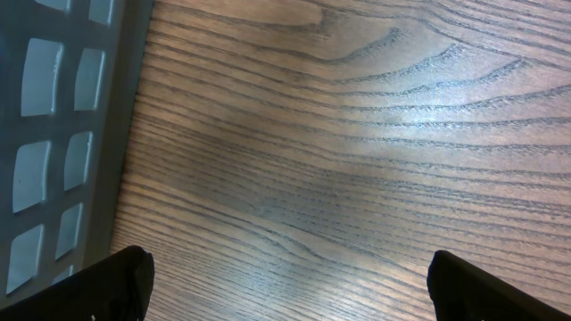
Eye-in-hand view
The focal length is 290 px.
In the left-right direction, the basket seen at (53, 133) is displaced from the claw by 8.7 cm left.
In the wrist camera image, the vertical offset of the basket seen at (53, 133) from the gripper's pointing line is 3.4 cm up.
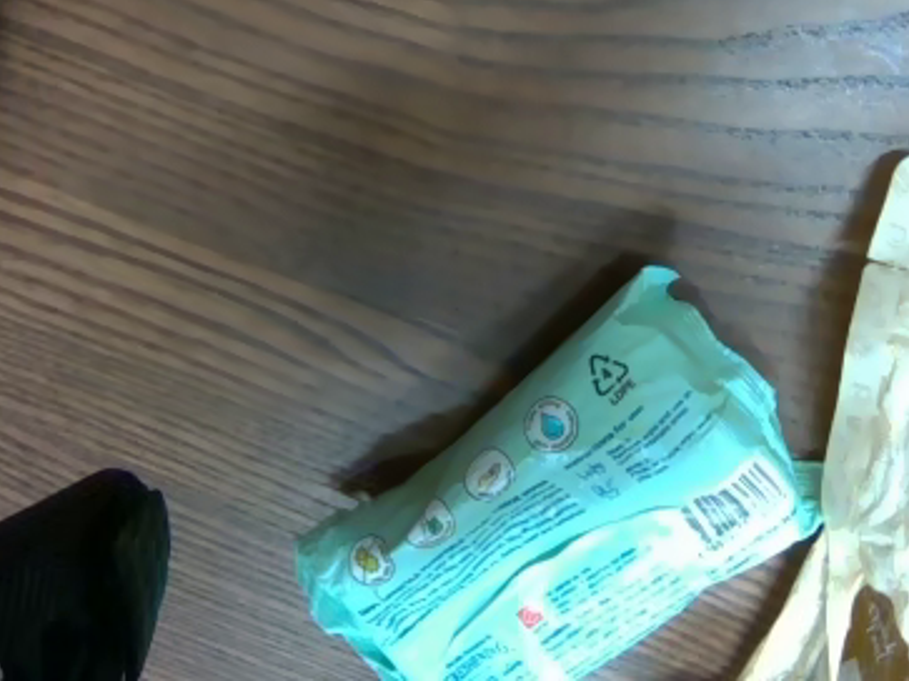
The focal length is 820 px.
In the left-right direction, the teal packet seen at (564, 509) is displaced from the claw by 0.6 cm right.
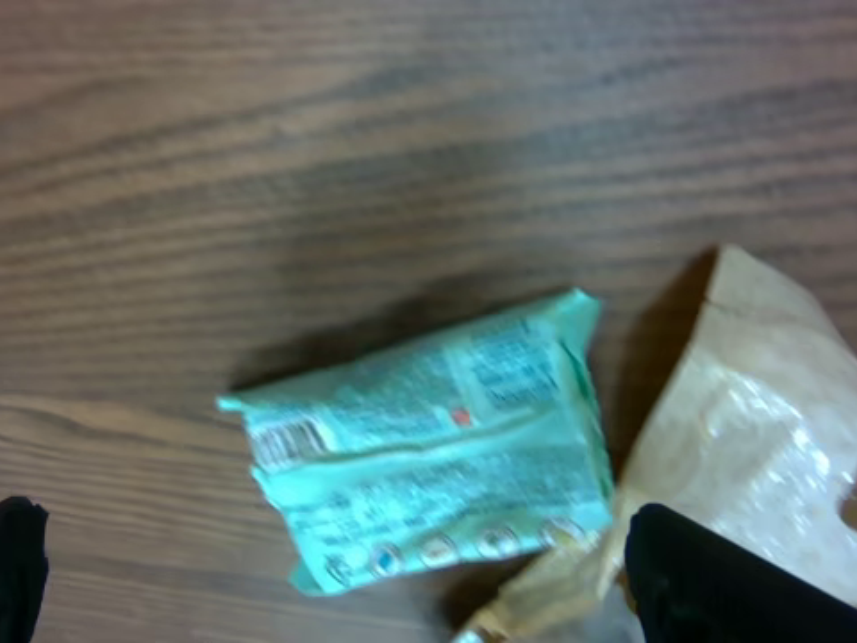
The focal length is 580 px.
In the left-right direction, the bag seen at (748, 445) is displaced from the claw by 9.8 cm right.
